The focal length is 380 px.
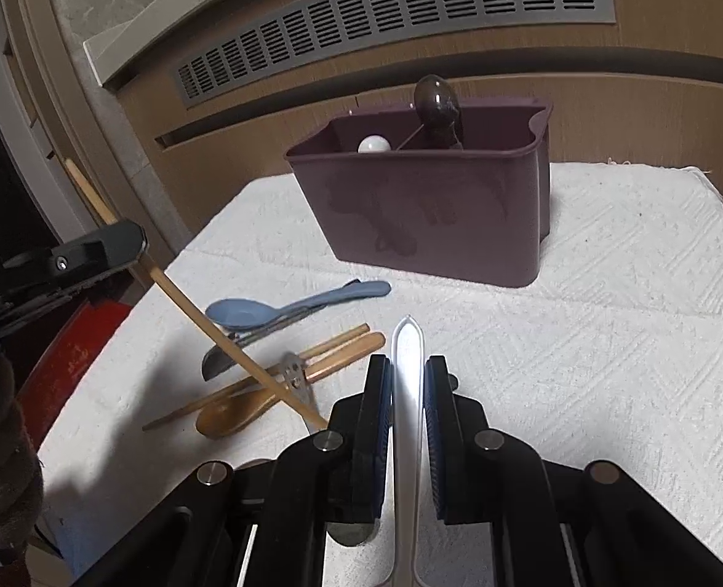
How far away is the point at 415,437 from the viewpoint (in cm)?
12.8

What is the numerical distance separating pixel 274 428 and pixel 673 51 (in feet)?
1.502

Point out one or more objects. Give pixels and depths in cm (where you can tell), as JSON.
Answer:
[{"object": "wooden spoon", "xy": [235, 412], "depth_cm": 23.9}, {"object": "blue spoon", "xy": [284, 311], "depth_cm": 30.2}, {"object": "clear plastic spoon", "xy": [408, 406]}, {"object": "white cloth", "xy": [623, 346], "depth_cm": 18.4}]

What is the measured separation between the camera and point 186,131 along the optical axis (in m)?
0.566

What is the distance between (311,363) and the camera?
262 mm

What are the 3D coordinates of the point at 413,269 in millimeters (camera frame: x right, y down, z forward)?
(40, -18, 285)

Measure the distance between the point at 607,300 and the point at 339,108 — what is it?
1.189 ft

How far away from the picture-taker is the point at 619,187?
279 millimetres

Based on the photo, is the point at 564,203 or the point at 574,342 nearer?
the point at 574,342

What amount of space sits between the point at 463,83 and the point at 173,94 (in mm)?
463

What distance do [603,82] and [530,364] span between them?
0.280 meters

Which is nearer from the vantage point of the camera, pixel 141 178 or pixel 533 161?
pixel 533 161

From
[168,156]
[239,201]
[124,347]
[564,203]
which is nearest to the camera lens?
[564,203]

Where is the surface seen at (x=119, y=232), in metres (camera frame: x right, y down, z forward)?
(-0.106, -0.024, 0.139)

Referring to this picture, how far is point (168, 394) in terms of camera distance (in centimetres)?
28.4

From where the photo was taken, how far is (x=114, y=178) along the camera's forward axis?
58.9 cm

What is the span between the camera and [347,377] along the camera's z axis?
24.2 cm

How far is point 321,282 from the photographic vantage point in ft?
1.048
